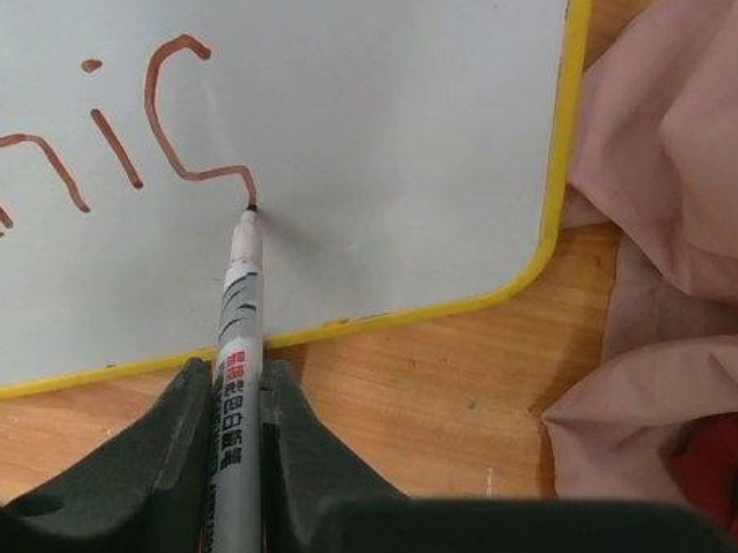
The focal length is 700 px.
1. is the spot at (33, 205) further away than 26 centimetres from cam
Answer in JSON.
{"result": false}
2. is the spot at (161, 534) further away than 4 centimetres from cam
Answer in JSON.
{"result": true}
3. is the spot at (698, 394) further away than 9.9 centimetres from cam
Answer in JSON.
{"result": true}
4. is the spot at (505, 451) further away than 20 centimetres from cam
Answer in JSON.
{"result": true}
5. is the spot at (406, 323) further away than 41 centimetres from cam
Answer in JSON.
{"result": false}
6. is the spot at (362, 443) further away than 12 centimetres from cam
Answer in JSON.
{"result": true}
